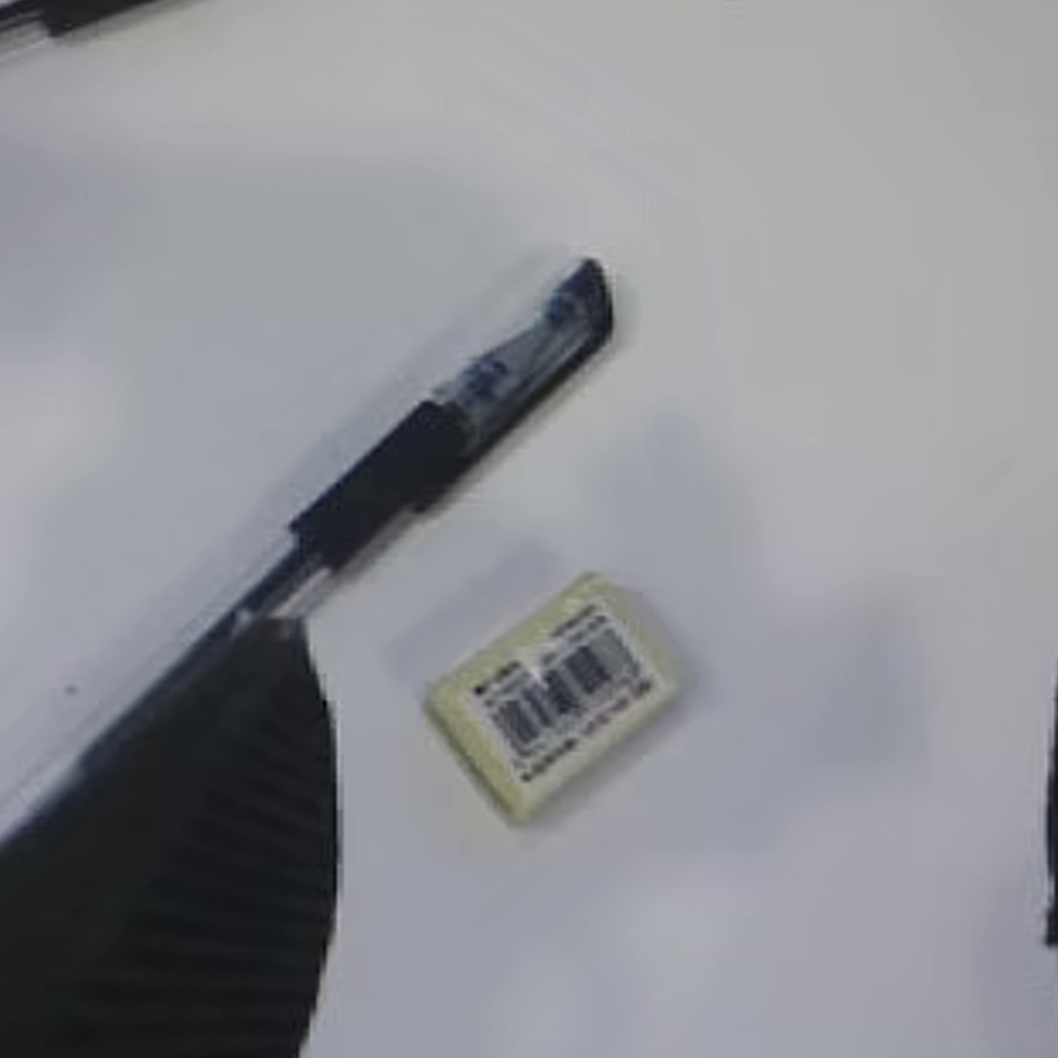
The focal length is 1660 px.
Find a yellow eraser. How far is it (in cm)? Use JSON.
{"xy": [580, 678], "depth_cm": 24.5}
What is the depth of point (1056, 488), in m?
0.288
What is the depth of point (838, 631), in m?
0.269
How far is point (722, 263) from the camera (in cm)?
29.6
